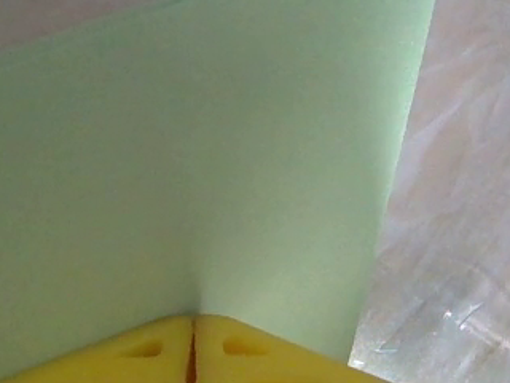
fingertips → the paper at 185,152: 1.5 in
